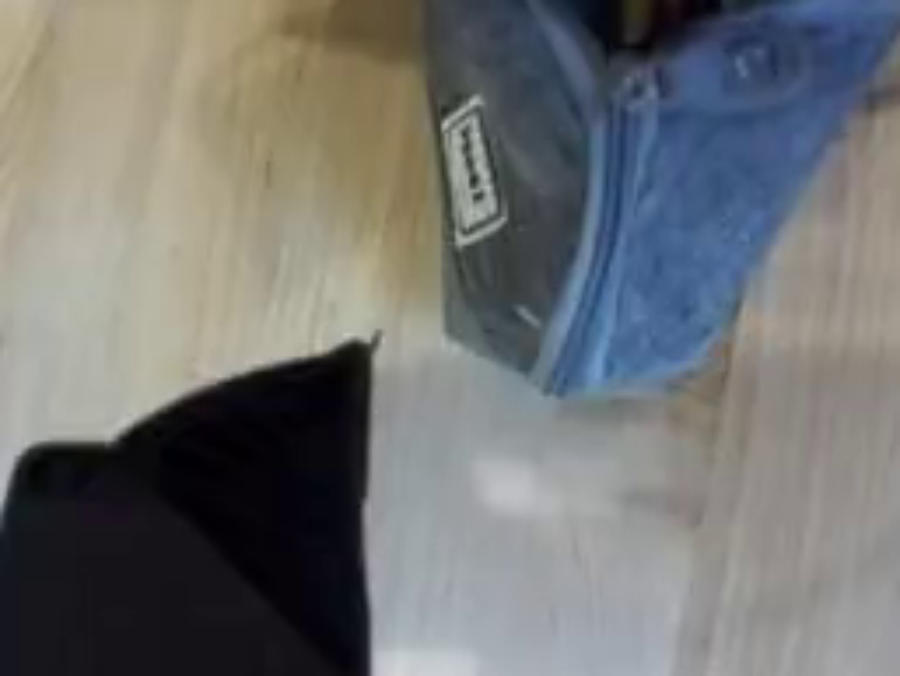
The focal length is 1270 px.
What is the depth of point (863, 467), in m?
0.352
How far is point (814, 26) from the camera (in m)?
0.284
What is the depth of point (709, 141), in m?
0.294
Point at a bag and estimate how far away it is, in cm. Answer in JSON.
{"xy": [632, 159], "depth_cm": 28.7}
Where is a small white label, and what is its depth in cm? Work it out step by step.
Location: (474, 190)
Edges: (465, 104), (481, 240)
Size in the image = sqrt((481 - 465)^2 + (240 - 104)^2) = 137 px
True size: about 3.6 cm
Distance = focal length * true size / size in the image = 1270 * 3.6 / 137 = 33.4 cm
